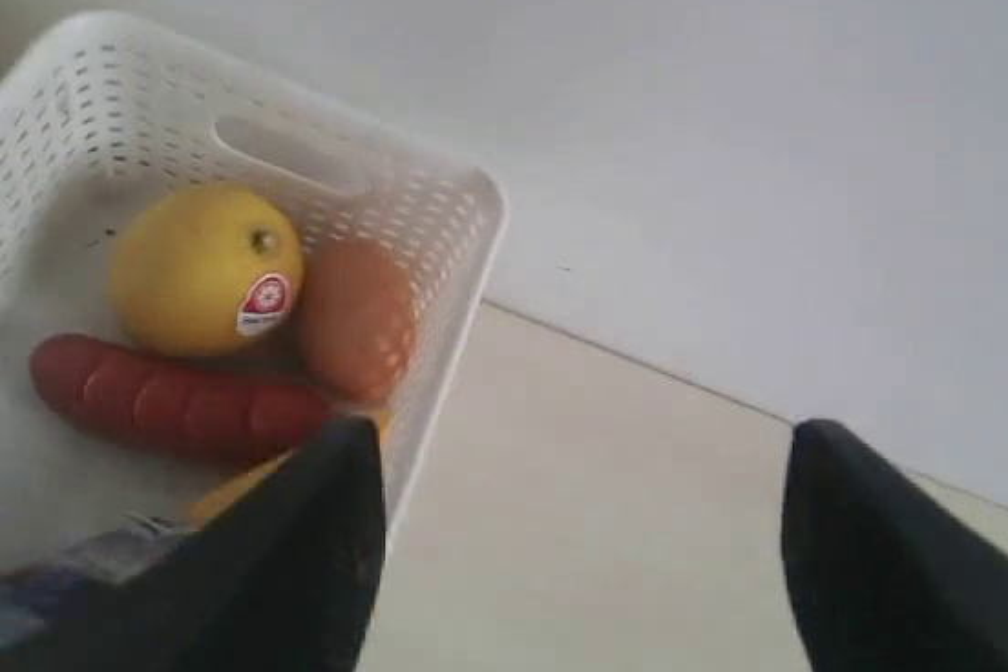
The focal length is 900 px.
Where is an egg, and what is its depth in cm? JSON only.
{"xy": [358, 313], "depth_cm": 30.9}
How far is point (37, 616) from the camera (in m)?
0.208
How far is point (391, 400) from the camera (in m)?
0.303
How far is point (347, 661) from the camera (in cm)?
10.4
